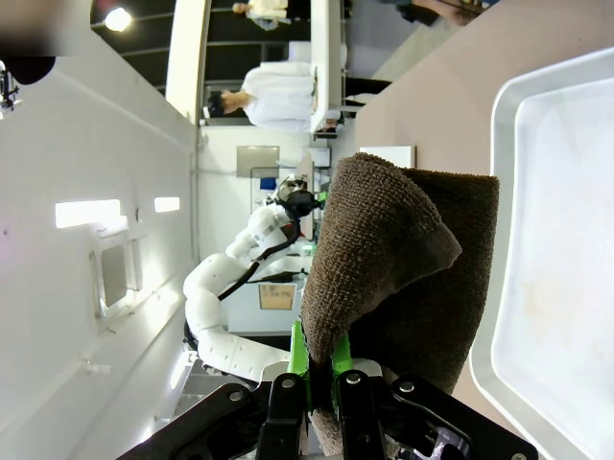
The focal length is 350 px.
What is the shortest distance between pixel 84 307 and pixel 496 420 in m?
2.78

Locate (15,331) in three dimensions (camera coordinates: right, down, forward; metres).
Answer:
(-1.649, 0.535, 1.433)

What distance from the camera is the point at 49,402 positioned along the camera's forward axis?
1.60 m

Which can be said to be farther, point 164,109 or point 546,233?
point 164,109

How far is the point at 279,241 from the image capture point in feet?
3.88

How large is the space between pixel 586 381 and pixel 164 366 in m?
4.49

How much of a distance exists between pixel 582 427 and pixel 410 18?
2.41 m

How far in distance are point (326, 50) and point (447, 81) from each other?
143.5 cm

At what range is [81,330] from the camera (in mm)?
2189

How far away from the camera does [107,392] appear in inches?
95.25

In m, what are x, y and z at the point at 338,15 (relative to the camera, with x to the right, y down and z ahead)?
(0.170, -1.221, 1.670)

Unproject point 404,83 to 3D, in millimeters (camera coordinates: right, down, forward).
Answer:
(200, -316, 662)

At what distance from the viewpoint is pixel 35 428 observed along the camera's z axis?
4.524 feet

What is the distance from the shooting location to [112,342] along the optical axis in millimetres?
2693

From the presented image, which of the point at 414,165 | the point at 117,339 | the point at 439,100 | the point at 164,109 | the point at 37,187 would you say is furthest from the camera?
the point at 164,109

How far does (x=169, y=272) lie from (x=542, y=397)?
4.77 m

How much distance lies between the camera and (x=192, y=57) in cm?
566.3

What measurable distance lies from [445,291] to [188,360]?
18.038ft

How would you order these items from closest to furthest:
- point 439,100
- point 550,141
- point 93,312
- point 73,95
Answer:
point 550,141 < point 439,100 < point 73,95 < point 93,312

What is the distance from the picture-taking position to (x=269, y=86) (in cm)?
220.0

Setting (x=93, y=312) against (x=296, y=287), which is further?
(x=296, y=287)

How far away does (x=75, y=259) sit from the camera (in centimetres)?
222.1

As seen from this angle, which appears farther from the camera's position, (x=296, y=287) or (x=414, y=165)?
(x=296, y=287)
